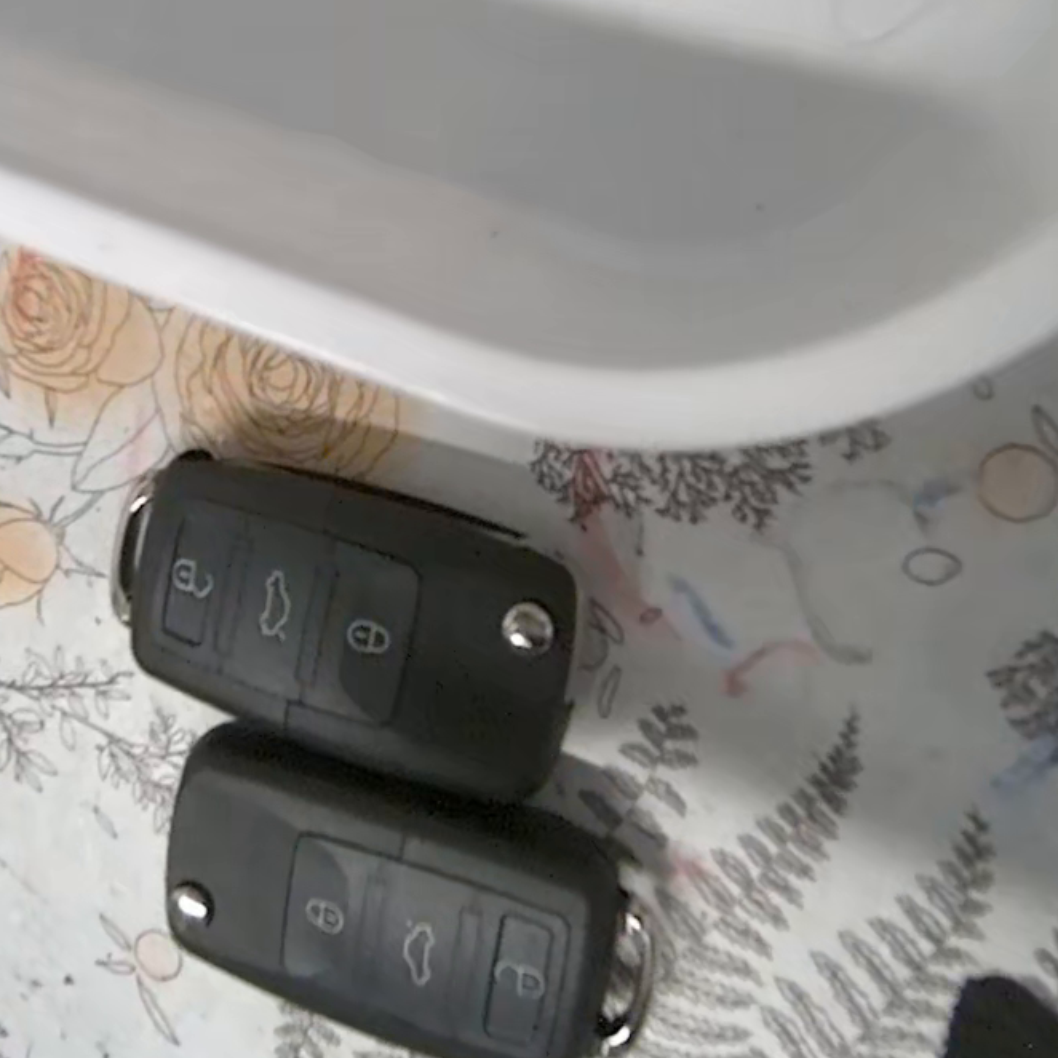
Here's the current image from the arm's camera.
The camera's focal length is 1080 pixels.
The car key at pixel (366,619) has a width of 3 cm.
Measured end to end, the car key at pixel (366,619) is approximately 7 cm.
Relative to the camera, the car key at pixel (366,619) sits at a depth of 14 cm.
